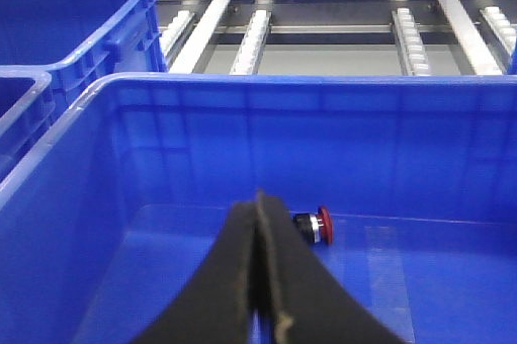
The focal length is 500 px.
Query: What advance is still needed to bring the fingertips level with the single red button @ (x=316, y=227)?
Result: Approx. 306 mm.
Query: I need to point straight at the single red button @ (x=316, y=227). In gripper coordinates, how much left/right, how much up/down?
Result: Right 61 mm, down 209 mm.
